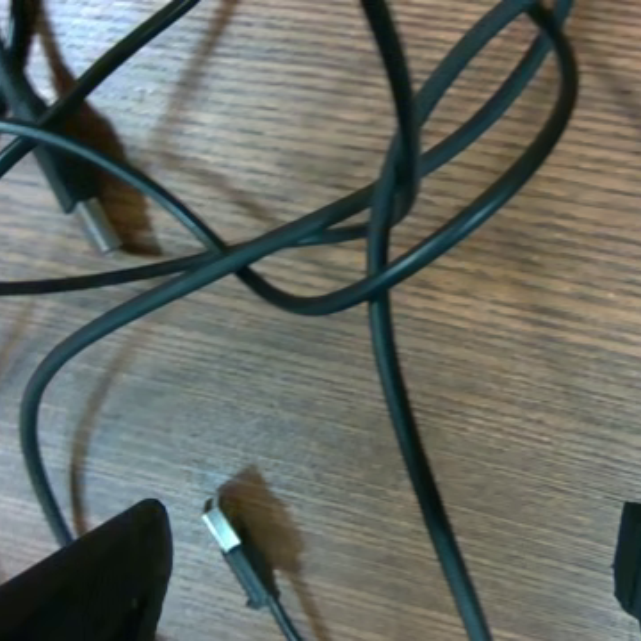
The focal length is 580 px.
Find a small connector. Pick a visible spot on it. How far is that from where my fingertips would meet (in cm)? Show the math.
Where the fingertips would meet: pixel (400, 531), depth ≈ 9.5 cm
Small connector: pixel (243, 554), depth ≈ 15.3 cm
Forward = object depth - fingertip depth = 15.3 - 9.5 = 5.8 cm
Right of the fingertips ≈ -4.2 cm
Down from the fingertips ≈ 2.8 cm
Distance = √(forward² + right² + down²) = √(5.8² + (-4.2)² + 2.8²) = 7.7 cm
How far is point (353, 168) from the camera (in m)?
0.14
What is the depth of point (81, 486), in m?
0.17
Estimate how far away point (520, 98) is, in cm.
12.8
